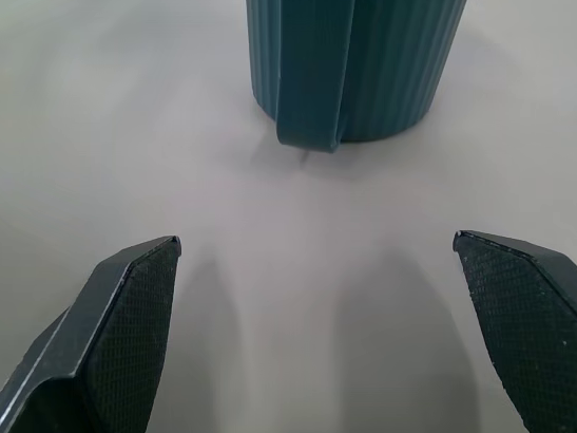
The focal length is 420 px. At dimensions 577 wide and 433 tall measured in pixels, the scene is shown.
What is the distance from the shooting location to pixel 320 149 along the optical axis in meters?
0.12

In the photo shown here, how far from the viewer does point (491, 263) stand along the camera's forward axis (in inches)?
3.39

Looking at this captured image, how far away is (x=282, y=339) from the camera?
0.348ft

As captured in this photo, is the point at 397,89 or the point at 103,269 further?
the point at 397,89

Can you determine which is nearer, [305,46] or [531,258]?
[531,258]

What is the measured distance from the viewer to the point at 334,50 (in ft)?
0.34

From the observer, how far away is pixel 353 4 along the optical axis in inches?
3.81

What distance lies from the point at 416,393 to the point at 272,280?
46 mm

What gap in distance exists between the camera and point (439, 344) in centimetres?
10.4

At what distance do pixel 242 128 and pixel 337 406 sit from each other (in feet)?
0.33

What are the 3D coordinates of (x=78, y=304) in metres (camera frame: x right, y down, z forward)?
(-0.033, 0.014, 0.064)

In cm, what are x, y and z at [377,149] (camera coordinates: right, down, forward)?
(3.1, -2.3, 14.7)

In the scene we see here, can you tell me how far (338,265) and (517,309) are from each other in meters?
0.05

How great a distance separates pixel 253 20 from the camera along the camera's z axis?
131mm

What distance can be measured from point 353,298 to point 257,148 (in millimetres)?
65

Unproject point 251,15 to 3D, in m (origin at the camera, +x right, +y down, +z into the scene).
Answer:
(-0.012, -0.063, 0.131)

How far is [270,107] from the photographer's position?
0.15 meters

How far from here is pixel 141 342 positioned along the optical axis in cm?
7.2

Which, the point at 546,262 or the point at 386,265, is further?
the point at 386,265

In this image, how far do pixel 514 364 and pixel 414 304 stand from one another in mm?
35
